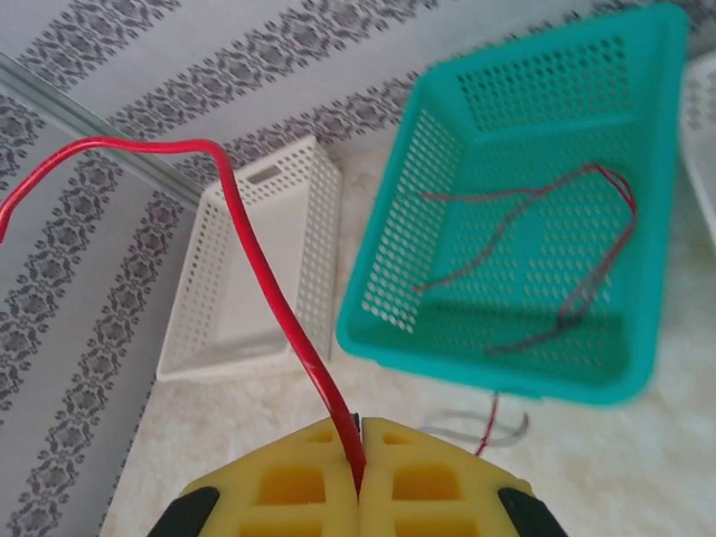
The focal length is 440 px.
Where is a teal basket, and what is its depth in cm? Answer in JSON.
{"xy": [516, 114], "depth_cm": 51.0}
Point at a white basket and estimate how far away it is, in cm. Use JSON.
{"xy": [225, 335], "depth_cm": 69.2}
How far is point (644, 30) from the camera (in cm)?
38.2
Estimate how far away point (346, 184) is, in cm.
67.8
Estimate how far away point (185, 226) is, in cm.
89.6
